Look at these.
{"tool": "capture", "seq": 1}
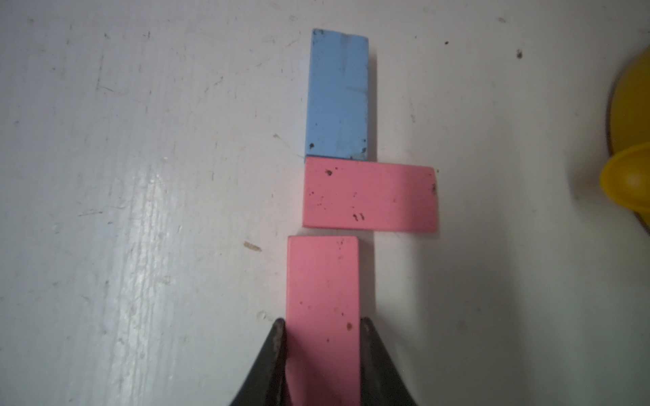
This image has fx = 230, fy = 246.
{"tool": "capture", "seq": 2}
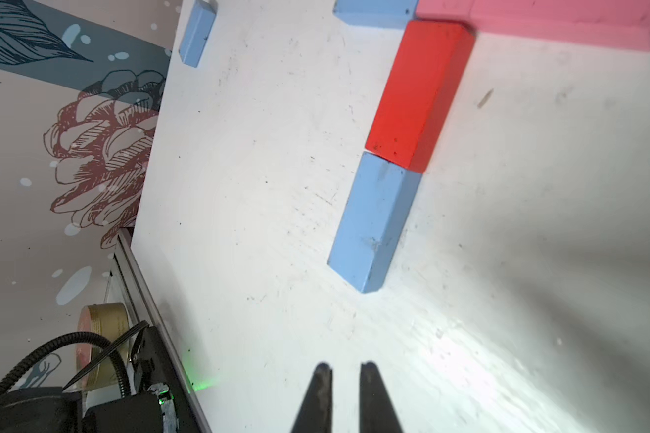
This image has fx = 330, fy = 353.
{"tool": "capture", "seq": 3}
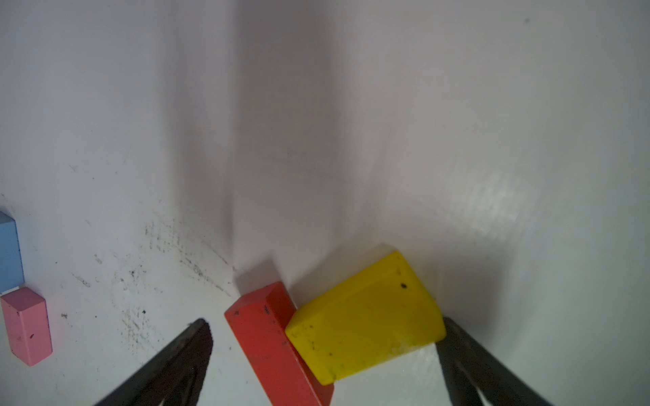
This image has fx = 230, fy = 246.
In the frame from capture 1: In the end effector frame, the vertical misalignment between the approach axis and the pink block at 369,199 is 0.044 m up.
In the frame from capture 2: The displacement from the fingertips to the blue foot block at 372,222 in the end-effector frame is 0.013 m to the right, 0.003 m up and 0.075 m forward.
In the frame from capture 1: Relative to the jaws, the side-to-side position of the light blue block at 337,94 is 0.006 m to the right.
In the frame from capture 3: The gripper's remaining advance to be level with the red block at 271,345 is 0.006 m.
